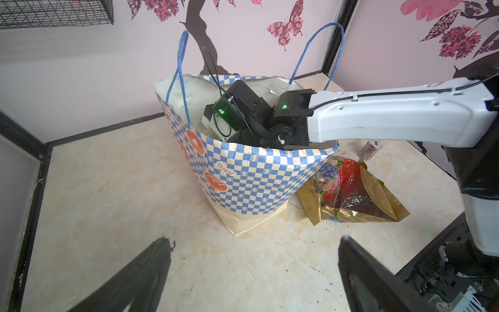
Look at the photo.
| fingertips to the blue-and-white checked paper bag at pixel (x=250, y=179) along approach axis | 157 mm |
